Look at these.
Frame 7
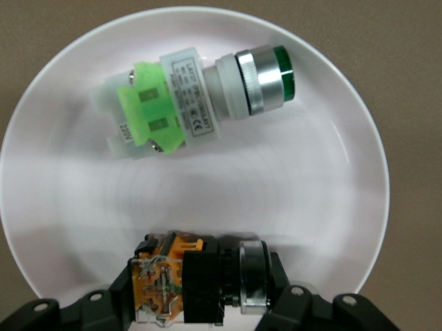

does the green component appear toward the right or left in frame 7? left
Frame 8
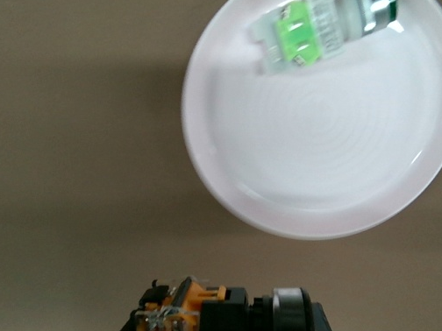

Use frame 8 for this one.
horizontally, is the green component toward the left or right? right
